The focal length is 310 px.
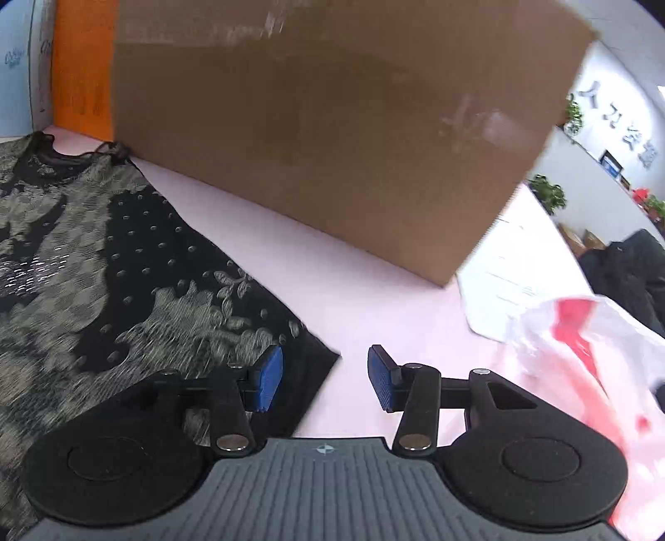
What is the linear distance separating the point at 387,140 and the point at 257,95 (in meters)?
0.103

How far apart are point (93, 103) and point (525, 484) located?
493 millimetres

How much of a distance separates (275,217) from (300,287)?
8.2 centimetres

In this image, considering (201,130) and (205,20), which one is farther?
(201,130)

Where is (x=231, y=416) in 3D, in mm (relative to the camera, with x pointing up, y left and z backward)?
(-34, 22, -64)

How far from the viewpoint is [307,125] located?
207mm

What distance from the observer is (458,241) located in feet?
0.760

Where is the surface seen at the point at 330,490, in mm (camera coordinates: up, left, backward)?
(-37, -1, -43)

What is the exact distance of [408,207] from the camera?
0.228 m

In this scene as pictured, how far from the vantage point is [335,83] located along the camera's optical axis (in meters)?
0.178

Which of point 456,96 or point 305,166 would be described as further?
point 305,166

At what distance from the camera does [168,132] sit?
0.811 ft

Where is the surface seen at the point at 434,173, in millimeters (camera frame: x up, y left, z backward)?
(70, -78, -199)

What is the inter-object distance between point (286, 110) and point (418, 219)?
13.2 centimetres

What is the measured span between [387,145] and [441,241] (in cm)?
9.2

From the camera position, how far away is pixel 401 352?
0.218 m

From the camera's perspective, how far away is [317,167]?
0.754 ft

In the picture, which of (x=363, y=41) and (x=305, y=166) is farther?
(x=305, y=166)

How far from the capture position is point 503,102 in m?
0.147

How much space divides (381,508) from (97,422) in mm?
63

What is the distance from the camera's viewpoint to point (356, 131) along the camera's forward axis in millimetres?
198
